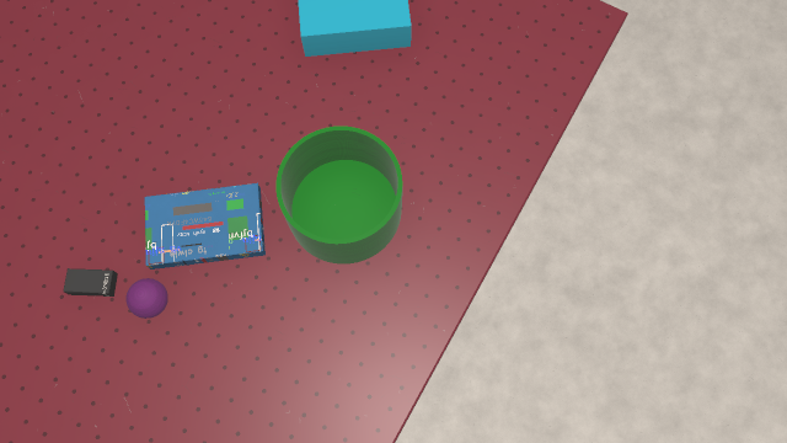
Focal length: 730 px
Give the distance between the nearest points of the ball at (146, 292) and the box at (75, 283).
Approx. 2.4 cm
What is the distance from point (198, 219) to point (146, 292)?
Approx. 10.0 cm
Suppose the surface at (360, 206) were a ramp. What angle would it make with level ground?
Approx. 0°
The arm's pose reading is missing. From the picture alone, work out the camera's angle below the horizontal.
Approx. 71°
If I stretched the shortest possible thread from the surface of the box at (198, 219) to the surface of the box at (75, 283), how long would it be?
Approx. 3.7 cm
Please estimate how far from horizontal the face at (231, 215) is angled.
Approx. 0°
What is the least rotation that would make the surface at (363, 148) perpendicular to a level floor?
Approx. 0°
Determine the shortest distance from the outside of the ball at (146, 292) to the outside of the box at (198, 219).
Approx. 1.6 cm
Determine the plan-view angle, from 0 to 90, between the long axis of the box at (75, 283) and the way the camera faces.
Approx. 86°
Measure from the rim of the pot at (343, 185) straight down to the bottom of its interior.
Approx. 7.7 cm
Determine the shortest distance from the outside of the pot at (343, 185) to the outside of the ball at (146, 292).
Approx. 14.8 cm
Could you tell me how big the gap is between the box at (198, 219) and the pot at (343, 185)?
Approx. 2.8 cm
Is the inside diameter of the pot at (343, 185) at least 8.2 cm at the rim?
Yes
